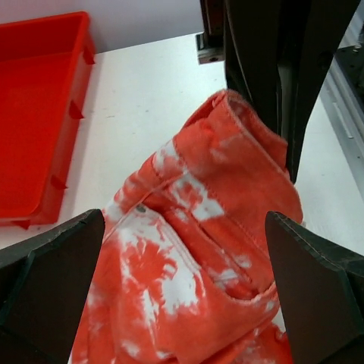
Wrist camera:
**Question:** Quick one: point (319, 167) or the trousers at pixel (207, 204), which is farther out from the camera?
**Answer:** Point (319, 167)

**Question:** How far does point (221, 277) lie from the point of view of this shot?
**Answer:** 20.4 centimeters

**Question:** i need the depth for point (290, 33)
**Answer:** 13.1 centimeters

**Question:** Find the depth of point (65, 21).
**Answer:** 60.5 centimeters

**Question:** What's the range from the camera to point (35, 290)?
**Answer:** 9.1 centimeters

